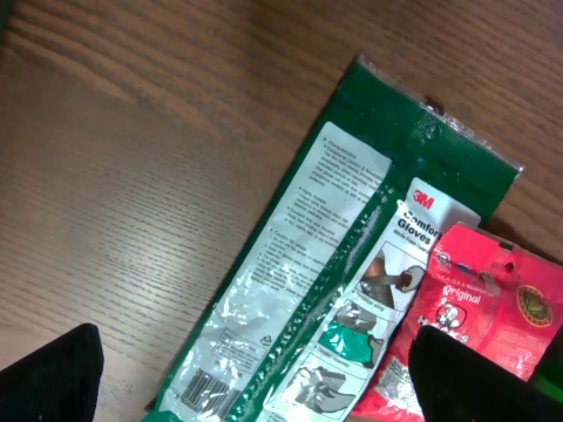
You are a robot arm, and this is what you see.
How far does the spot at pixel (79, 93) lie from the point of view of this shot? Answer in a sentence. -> The depth is 23.4 centimetres.
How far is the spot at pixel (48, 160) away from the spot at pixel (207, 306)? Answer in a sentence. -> I get 14.7 centimetres.
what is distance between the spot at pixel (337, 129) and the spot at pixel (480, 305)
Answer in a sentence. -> They're about 14.8 centimetres apart.
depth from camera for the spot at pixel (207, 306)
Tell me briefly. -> 27.3 centimetres, roughly.
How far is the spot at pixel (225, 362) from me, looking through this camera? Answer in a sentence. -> Its depth is about 27.2 centimetres.
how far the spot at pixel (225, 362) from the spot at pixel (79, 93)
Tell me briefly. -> Approximately 20.9 centimetres.
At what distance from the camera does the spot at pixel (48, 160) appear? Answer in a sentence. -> I'd say 24.0 centimetres.
